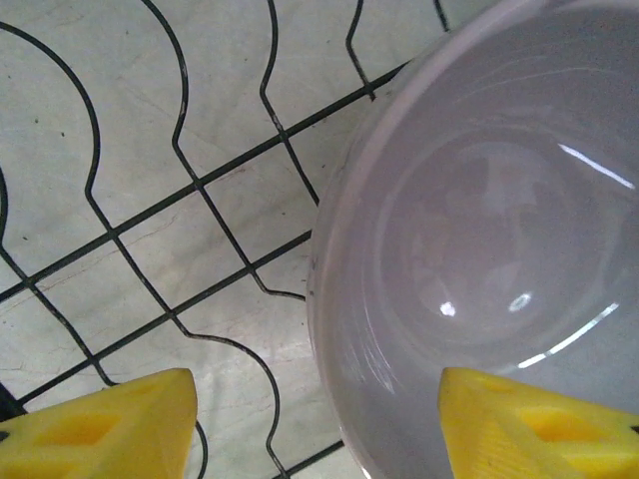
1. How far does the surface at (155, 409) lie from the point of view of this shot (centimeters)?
It's roughly 7.2 cm from the lens.
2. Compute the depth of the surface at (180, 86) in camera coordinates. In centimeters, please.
It's roughly 15.3 cm from the lens.
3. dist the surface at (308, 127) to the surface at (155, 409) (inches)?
Around 4.9 in.
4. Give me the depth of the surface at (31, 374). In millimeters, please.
That's 170 mm.
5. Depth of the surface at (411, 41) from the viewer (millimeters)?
162 mm from the camera.
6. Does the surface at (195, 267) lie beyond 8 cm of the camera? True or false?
True
